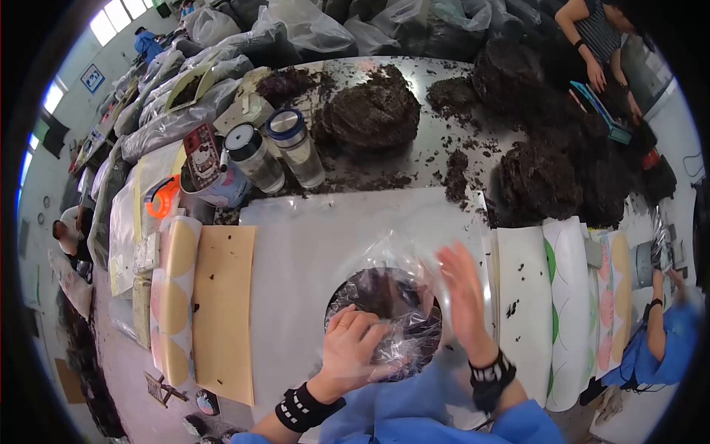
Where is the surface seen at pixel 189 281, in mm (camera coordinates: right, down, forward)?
(-389, 102, 384)

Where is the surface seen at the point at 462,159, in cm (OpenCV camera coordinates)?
(23.5, -18.3, 49.4)

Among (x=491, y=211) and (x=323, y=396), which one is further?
(x=491, y=211)

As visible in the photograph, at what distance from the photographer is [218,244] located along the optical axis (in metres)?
0.444

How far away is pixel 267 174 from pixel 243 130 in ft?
0.375

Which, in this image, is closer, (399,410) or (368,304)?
(368,304)

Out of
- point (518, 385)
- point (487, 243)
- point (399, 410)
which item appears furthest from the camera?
point (487, 243)

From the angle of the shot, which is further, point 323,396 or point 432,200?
point 432,200

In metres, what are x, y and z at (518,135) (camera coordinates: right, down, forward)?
(0.471, -0.306, 0.533)

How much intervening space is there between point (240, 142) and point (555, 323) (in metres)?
0.766

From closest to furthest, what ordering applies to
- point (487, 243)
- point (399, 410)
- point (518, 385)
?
point (518, 385), point (399, 410), point (487, 243)

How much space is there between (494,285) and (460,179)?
0.802 ft

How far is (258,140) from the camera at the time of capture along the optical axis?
0.350m

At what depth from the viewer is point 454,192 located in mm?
465

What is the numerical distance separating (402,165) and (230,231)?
0.429 m

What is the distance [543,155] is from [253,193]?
703 millimetres

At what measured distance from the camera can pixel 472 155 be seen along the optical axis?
20.32 inches

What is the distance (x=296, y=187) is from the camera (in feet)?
1.631

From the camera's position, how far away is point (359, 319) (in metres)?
0.299

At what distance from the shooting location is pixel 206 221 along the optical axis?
0.473 meters

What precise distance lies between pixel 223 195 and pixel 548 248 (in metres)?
0.768

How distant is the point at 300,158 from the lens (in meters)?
0.400

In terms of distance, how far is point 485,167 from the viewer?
1.654ft
